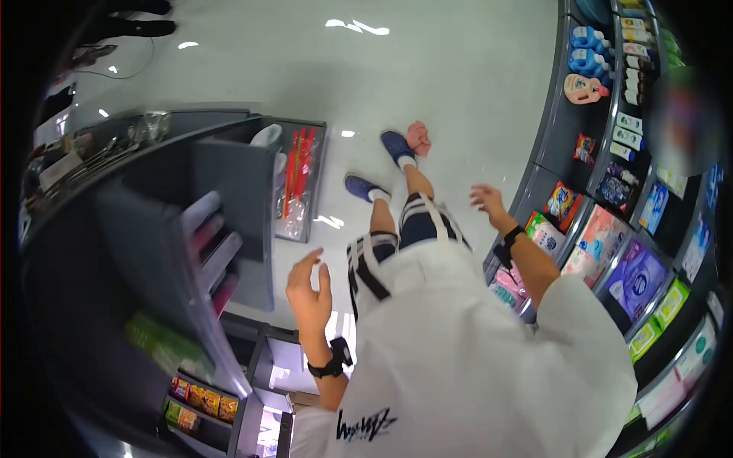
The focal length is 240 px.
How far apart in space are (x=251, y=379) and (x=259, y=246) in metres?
1.680

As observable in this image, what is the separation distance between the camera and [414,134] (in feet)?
3.957

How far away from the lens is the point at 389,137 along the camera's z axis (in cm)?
122.6

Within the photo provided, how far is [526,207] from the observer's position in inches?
51.74

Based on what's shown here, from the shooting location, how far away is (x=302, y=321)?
38.6 cm

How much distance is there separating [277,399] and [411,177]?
1.976 metres

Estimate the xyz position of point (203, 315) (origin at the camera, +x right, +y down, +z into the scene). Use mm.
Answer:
(-328, 154, 336)

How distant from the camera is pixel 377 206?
1.226 metres

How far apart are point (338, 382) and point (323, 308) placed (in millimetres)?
156

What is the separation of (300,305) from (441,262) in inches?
12.42

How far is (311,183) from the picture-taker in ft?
3.869

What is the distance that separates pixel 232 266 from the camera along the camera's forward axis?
76.8 centimetres

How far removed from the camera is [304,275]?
0.379 meters

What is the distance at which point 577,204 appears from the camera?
1.031 metres

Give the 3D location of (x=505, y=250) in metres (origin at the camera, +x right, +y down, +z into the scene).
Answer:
(0.326, 0.040, 0.524)

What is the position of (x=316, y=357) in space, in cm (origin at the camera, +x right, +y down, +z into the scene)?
(-10.9, 22.6, 37.9)
